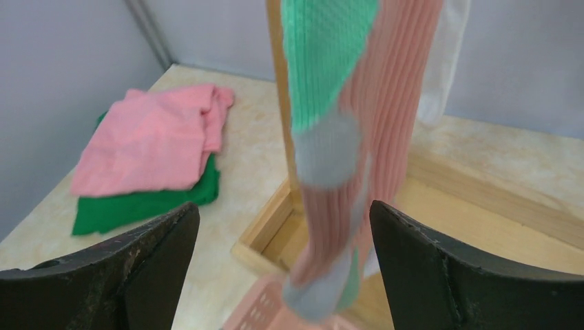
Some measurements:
**Question:** How far is the spot at column 21, row 134 from me, looking through this camera?
A) 46.0 cm
B) 75.8 cm
C) 28.0 cm
**Answer:** A

**Question:** From the camera, how far is the spot at column 432, row 265?
A) 8.5 cm
B) 1.8 cm
C) 0.8 cm
D) 3.9 cm
**Answer:** A

**Question:** Distance of the spot at column 489, row 75 relative to the spot at column 274, row 243?
A) 37.9 cm
B) 173.6 cm
C) 81.1 cm
**Answer:** A

